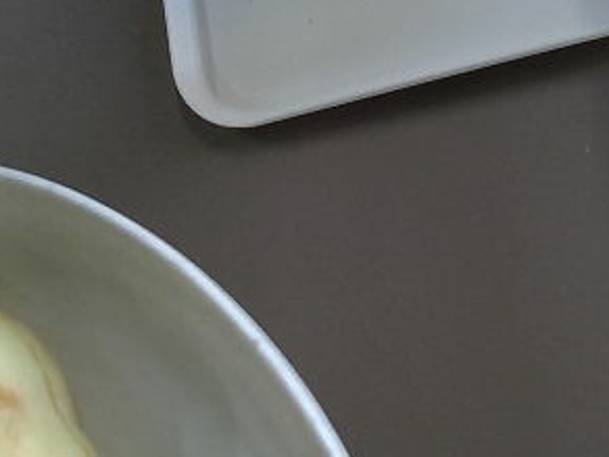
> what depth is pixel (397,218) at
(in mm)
399 mm
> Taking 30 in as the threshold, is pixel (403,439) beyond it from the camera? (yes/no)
No
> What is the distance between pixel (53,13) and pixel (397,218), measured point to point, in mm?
204 mm
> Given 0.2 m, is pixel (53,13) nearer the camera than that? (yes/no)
No
